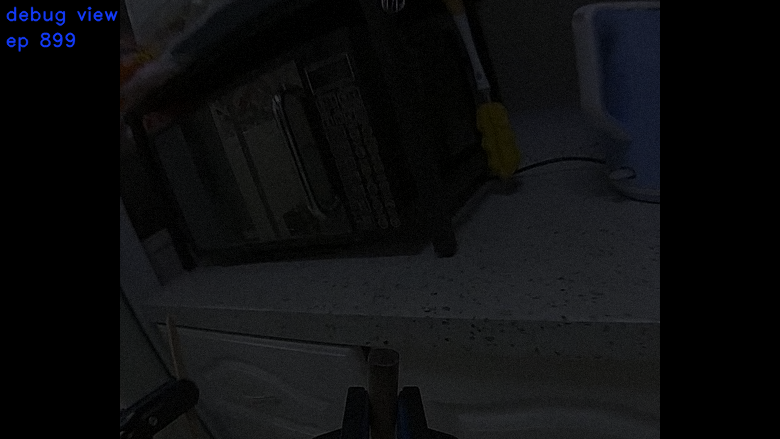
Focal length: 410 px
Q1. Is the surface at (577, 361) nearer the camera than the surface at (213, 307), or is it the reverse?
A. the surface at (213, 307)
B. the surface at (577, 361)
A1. B

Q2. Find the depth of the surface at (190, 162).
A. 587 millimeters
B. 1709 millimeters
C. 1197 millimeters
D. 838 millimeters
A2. A

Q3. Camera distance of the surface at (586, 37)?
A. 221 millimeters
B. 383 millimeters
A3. B

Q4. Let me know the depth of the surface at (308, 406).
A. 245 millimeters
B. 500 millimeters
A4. B

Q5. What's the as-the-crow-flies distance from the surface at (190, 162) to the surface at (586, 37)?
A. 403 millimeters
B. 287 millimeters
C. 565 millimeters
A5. C

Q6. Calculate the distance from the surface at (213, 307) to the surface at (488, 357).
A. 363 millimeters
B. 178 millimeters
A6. A

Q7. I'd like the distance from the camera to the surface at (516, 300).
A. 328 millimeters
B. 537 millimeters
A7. A

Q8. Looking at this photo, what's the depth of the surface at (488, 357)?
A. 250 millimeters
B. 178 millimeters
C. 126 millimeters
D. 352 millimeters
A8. D

